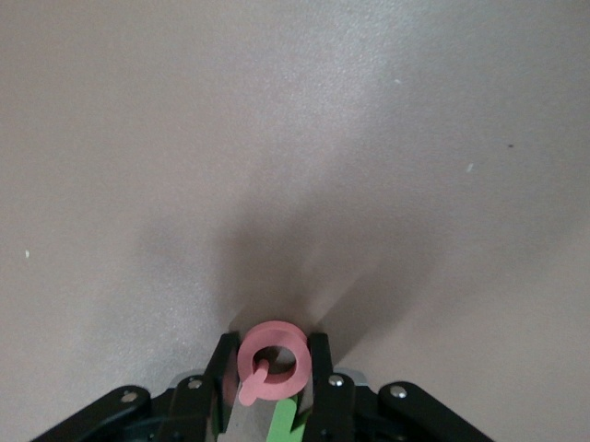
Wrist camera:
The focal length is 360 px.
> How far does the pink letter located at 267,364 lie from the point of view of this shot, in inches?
6.2 in.
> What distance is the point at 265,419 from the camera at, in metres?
0.165 m.
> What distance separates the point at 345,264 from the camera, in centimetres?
15.2 cm.
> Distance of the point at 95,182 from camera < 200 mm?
Yep.
